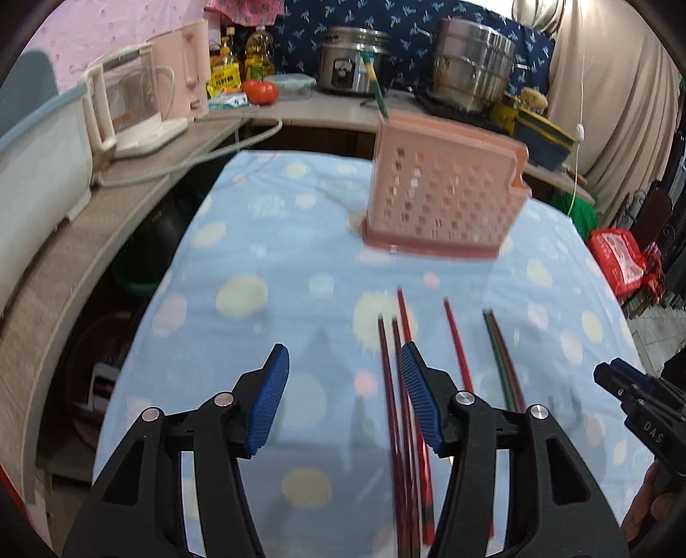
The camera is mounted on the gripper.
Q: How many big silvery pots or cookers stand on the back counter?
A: There are two of them.
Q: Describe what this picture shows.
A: A kitchen table with a spotted blue cloth holds a pink perforated basket and several chopsticks, with black gripper jaws in front and cookware on the counter behind.
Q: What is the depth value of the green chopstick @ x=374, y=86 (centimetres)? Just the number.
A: 21.8
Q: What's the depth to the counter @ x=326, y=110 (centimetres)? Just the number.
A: 60.0
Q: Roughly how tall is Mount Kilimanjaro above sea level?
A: About 5,895 metres
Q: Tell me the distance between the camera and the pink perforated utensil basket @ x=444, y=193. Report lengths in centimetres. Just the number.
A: 24.2
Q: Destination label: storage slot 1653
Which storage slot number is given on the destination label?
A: Slot 1653
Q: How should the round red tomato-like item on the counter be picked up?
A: Gently, without squeezing it
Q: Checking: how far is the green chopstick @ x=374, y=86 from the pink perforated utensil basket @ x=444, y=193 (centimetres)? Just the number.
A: 13.4
